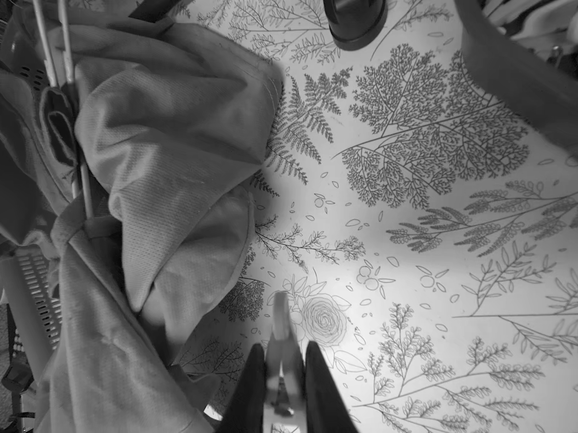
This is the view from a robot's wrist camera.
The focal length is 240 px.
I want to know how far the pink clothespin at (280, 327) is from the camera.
85 millimetres
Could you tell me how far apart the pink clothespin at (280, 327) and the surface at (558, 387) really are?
174 millimetres
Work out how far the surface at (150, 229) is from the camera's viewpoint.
132 millimetres
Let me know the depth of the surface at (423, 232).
170 millimetres
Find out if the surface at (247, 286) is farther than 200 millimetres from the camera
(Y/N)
Y
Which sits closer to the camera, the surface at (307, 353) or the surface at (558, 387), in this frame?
The surface at (307, 353)
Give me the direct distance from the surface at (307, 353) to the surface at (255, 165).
143 millimetres
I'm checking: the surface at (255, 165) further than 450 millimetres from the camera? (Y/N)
N
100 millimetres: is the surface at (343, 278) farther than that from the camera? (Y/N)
Y
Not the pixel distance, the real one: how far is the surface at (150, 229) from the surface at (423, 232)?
174 millimetres
